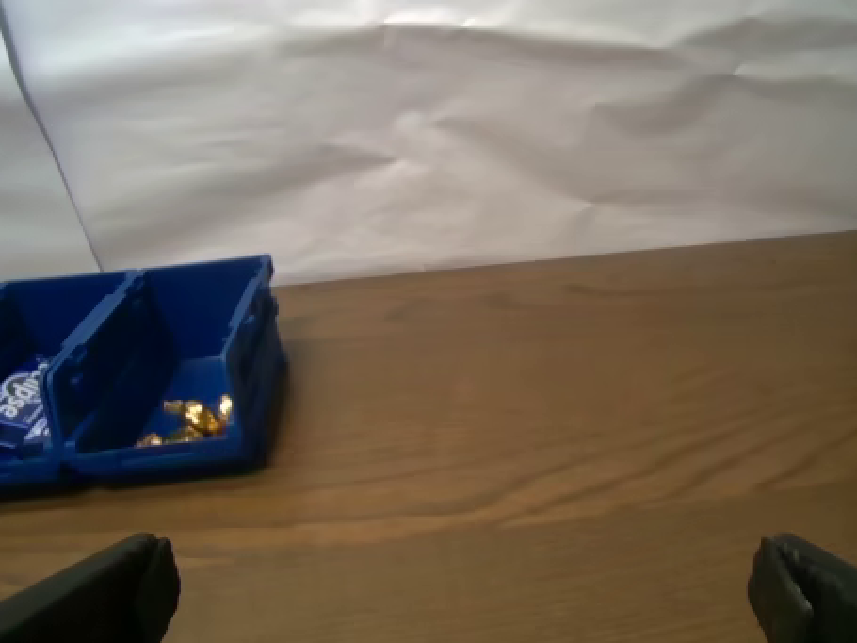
the tray near (81, 368) lateral offset relative to the gripper:
22.8 centimeters left.
approach-axis distance from the fingertips to the tray near (81, 368):
22.6 centimeters.
